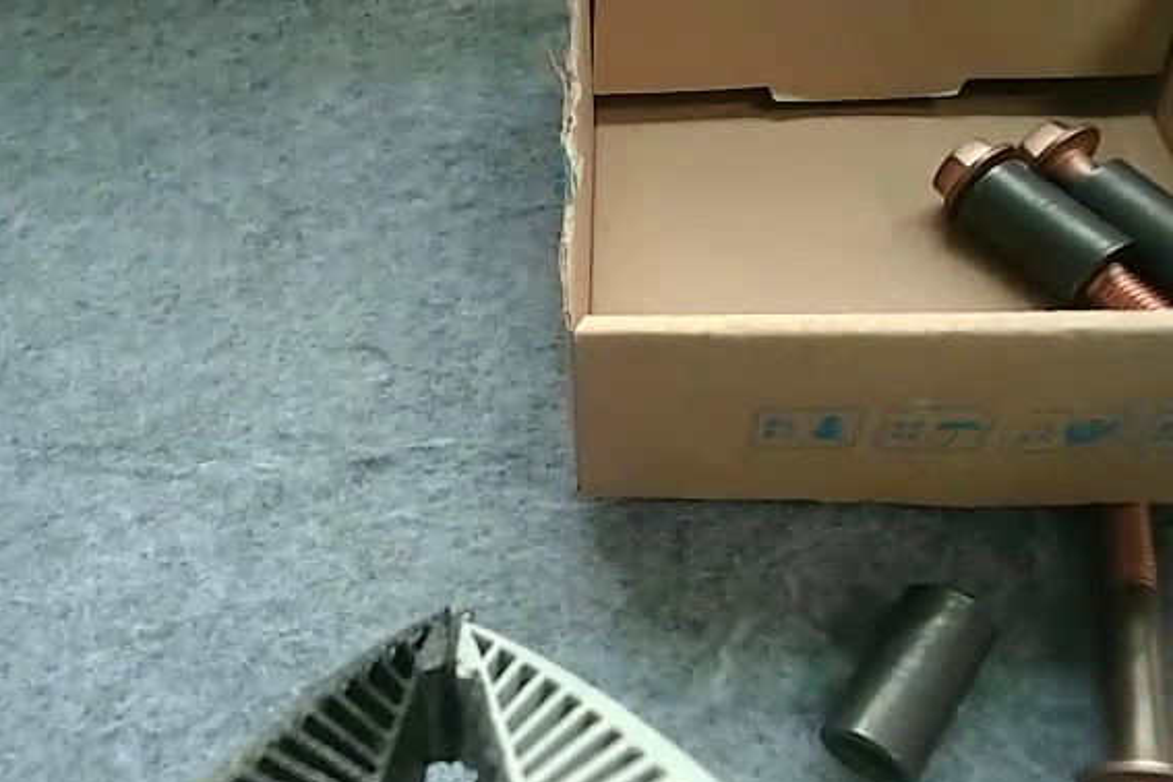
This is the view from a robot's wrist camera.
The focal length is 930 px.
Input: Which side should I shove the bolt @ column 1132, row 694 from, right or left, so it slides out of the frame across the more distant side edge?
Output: right
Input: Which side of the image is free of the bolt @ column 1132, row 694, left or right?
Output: left
